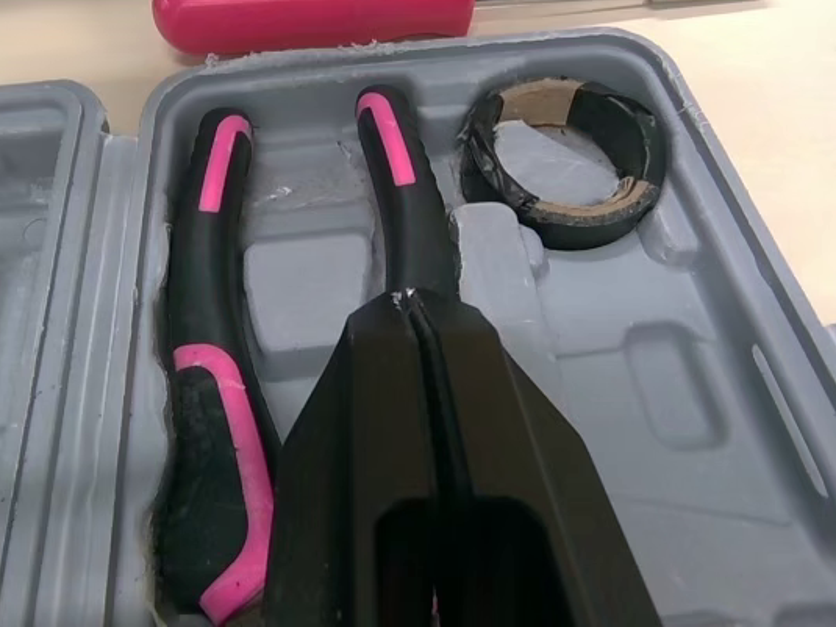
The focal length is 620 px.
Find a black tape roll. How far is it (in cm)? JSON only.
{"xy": [625, 130], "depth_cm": 13.7}
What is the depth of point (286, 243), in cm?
13.5
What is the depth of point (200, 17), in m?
0.165
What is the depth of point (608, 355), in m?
0.119
